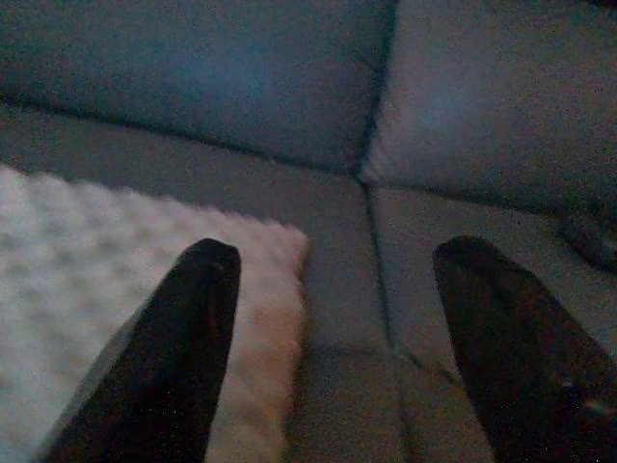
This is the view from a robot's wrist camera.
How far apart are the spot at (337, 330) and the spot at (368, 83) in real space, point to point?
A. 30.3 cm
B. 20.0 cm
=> A.
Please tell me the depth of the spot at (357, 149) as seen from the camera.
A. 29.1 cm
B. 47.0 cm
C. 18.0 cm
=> B.
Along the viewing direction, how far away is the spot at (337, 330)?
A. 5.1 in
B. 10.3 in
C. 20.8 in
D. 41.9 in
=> B.
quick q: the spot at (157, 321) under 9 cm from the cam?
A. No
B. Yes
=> B.
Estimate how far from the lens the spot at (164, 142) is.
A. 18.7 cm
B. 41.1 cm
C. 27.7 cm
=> B.
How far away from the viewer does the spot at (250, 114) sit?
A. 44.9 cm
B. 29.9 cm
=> A.
